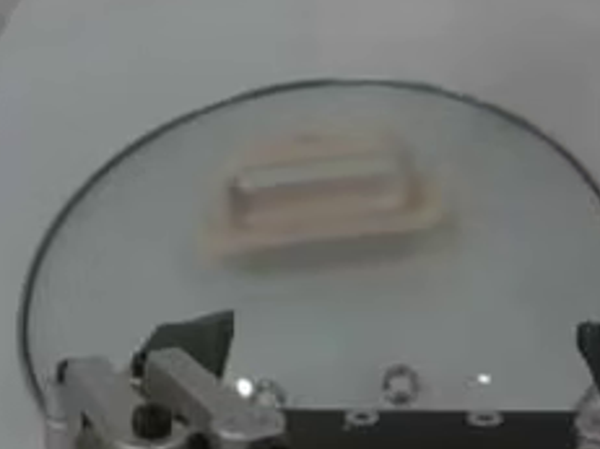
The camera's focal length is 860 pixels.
- Which lies at a shorter distance from the camera: pixel [115, 84] or pixel [559, 349]?
- Pixel [559, 349].
- Which lies at a shorter distance from the camera: pixel [48, 250] or pixel [367, 167]?
- Pixel [367, 167].
- Which lies at a shorter distance from the camera: pixel [515, 169] or pixel [476, 382]?
- Pixel [476, 382].
- What is the distance between the camera and pixel [549, 6] (inches)? A rough figure will do.
- About 21 inches.
